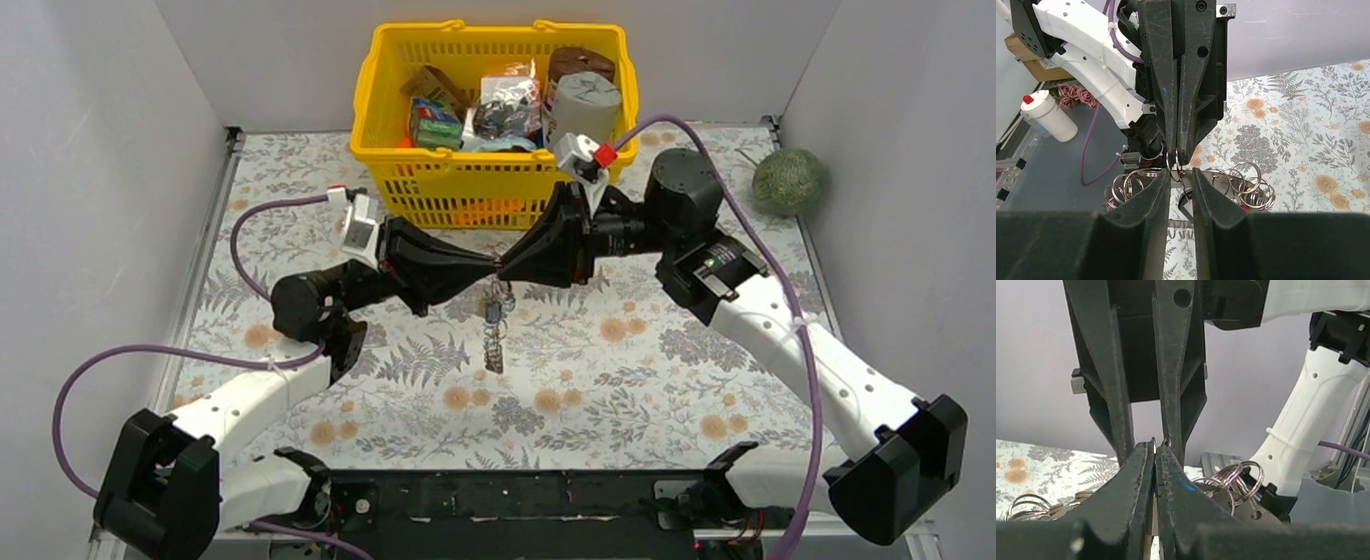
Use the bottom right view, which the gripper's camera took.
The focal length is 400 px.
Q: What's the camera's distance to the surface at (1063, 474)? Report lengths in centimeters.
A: 71.7
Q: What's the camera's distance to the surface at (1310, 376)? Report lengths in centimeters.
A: 49.9
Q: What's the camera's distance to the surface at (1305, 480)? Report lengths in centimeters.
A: 85.6
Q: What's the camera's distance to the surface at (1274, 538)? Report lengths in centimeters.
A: 3.4
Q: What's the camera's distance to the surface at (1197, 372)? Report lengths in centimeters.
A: 21.7
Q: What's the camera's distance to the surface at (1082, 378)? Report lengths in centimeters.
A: 22.0
